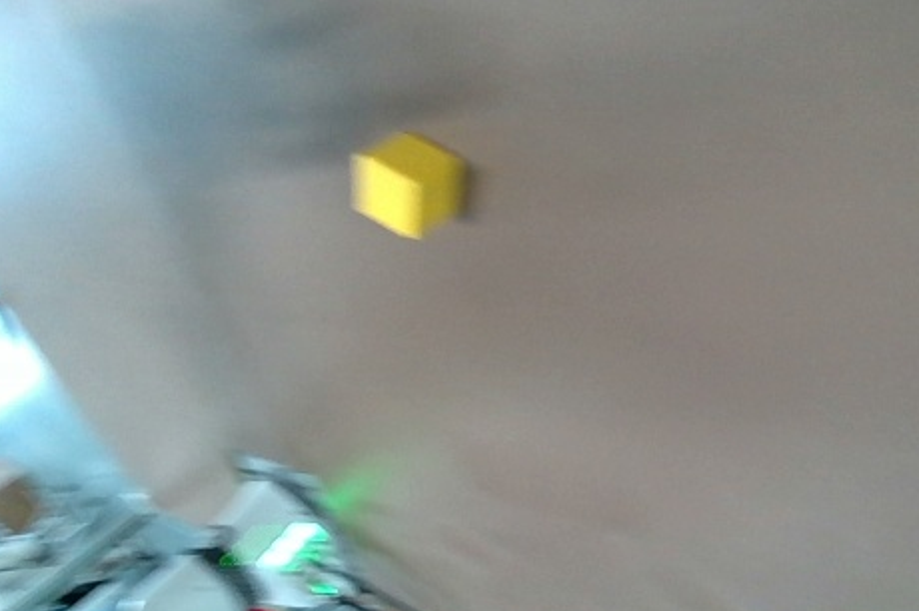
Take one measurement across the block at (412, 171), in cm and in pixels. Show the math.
Real size ≈ 6.6 cm
Edges: (385, 227), (428, 141)
Size in the image = √((428 − 385)² + (227 − 141)²) = 96 px
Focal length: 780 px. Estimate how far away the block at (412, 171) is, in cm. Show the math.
Depth = focal length × real size ÷ size in the image = 780 × 6.6 ÷ 96 = 53.6 cm
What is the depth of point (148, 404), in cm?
116.0
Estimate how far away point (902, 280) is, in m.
0.409
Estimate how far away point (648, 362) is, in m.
0.545
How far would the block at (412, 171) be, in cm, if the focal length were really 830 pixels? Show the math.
Depth = focal length × real size ÷ size in the image = 830 × 6.6 ÷ 96 = 57.1 cm
